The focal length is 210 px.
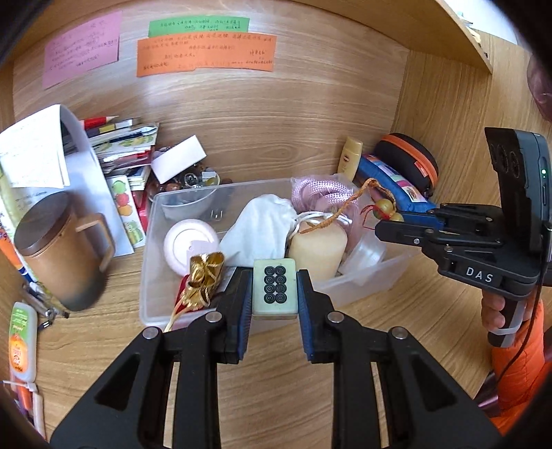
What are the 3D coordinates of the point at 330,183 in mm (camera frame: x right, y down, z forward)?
(52, -38, 196)

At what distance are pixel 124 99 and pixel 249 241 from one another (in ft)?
0.91

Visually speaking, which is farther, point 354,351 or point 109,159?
point 109,159

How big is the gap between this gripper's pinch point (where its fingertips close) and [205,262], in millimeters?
55

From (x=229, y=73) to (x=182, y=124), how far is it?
0.10 meters

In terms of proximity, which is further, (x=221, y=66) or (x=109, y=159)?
(x=221, y=66)

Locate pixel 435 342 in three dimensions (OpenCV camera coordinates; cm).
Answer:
(19.7, 14.6, 17.5)

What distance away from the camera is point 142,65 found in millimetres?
188

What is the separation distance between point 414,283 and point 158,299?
1.017ft

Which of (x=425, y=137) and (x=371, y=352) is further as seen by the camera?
(x=425, y=137)

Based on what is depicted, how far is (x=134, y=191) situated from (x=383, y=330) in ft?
1.07

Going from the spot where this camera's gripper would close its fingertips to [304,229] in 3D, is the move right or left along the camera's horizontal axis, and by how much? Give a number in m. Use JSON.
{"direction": "right", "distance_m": 0.027}

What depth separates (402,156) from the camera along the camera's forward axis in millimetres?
349

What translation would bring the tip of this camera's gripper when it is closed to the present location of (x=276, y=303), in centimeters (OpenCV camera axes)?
(0.1, 0.6, -2.7)

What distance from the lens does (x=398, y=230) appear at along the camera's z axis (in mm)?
151

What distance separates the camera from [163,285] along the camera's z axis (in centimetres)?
17.1

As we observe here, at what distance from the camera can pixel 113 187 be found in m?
0.19

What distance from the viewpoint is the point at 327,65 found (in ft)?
0.95

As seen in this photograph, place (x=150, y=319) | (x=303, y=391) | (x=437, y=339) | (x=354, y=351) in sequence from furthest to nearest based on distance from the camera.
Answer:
(x=437, y=339) → (x=303, y=391) → (x=150, y=319) → (x=354, y=351)

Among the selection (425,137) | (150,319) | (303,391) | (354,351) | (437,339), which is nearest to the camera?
(354,351)

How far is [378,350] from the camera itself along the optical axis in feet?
0.20

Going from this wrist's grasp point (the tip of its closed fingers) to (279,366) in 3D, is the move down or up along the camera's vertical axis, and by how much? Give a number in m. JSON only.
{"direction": "down", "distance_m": 0.096}

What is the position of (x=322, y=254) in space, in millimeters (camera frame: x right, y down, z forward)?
(42, 27, 187)

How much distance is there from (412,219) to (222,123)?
292 millimetres

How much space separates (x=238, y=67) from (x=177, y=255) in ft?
0.89

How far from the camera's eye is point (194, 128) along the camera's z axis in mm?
288

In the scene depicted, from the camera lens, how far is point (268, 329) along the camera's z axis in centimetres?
18.8
